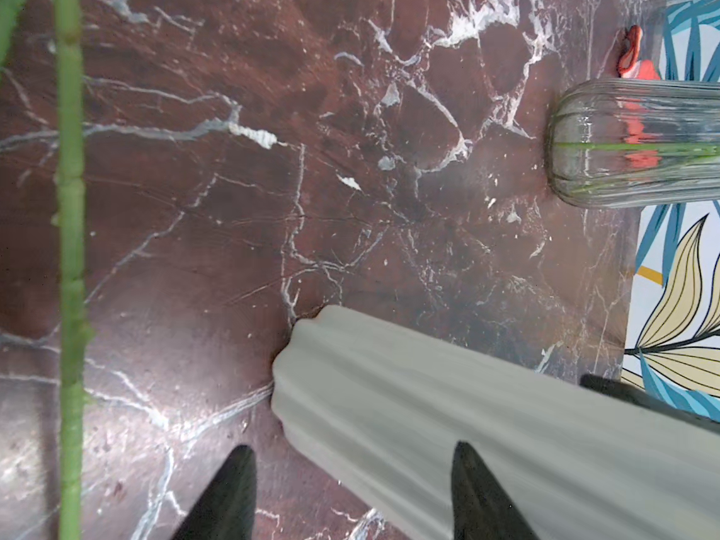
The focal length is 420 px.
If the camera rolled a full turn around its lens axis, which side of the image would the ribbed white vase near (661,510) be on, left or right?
right
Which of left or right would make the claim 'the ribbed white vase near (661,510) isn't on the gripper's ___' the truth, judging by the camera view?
left
